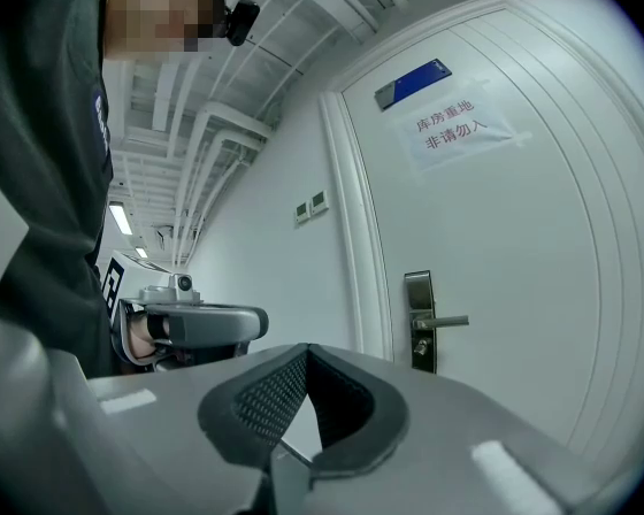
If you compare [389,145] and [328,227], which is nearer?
[389,145]

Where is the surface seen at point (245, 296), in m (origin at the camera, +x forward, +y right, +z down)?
(1.228, -0.576, 0.290)

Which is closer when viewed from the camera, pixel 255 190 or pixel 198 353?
pixel 198 353

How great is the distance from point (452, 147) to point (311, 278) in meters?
0.685

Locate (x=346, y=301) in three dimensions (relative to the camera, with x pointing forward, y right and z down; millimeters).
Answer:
(611, 89, 159)

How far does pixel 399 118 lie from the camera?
0.486m

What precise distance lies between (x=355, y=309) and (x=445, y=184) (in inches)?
18.31

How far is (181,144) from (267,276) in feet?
4.971

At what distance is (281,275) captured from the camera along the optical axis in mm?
907

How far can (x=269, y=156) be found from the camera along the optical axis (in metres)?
1.111

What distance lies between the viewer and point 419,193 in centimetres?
46.0

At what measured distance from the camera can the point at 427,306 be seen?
1.390 feet

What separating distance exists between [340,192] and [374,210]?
0.488ft

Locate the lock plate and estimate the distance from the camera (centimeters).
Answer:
(419,320), 41.2 centimeters

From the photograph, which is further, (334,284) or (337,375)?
(334,284)

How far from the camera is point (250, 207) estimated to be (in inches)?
49.90

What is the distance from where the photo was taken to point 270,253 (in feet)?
3.273

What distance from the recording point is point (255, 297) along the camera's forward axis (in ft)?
3.617
